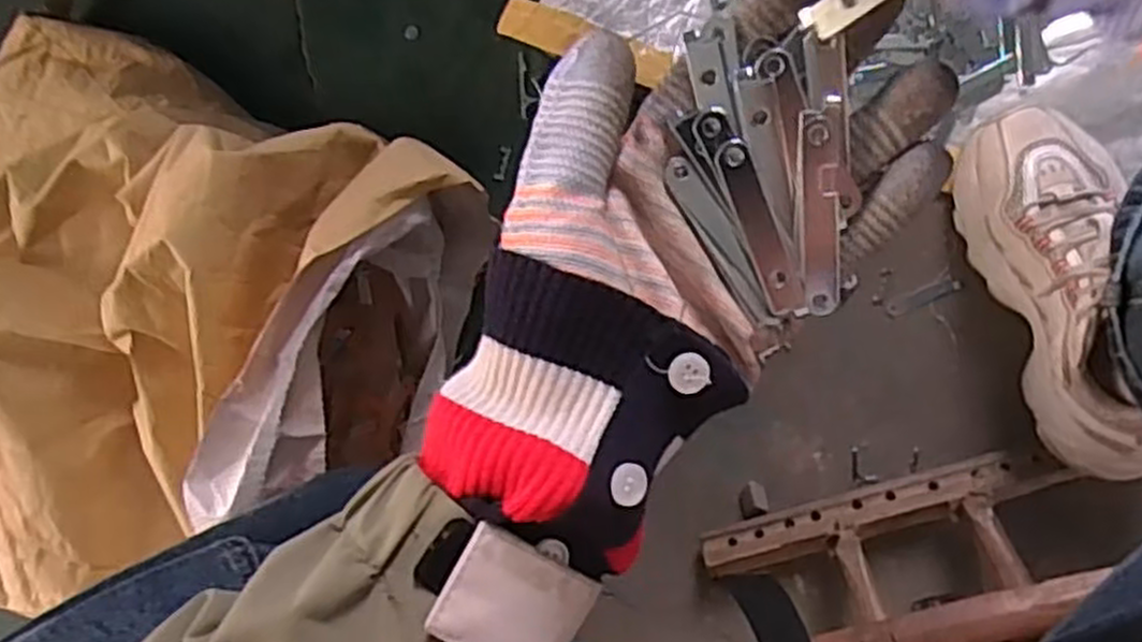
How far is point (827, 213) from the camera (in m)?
0.236
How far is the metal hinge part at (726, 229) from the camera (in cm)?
24.5
